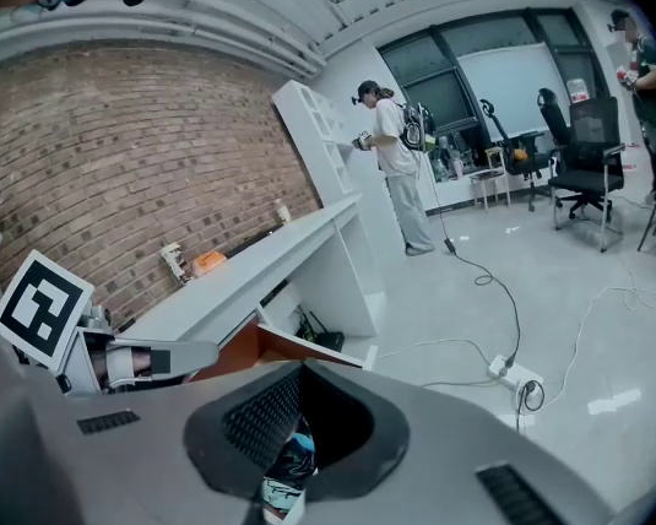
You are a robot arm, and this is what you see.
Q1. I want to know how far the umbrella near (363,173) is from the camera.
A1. I don't see the umbrella anywhere in the frame.

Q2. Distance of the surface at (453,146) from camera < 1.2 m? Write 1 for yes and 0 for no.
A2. 0

